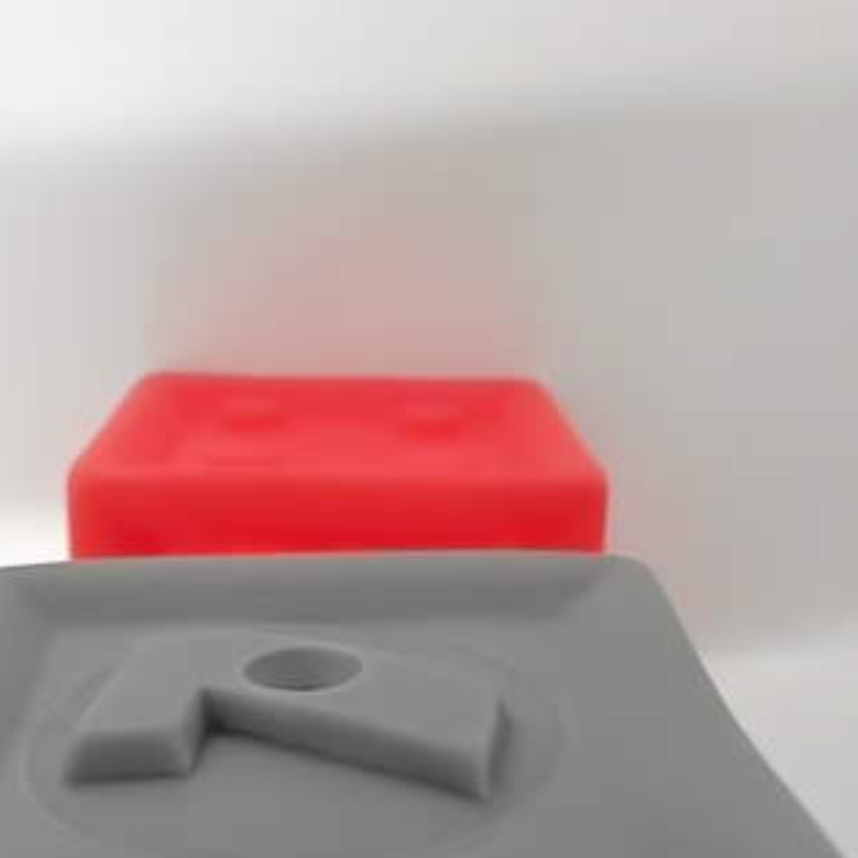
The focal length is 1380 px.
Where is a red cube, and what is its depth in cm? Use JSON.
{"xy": [205, 461], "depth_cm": 14.2}
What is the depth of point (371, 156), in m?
0.18
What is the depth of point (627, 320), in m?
0.18
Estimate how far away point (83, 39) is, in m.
0.17
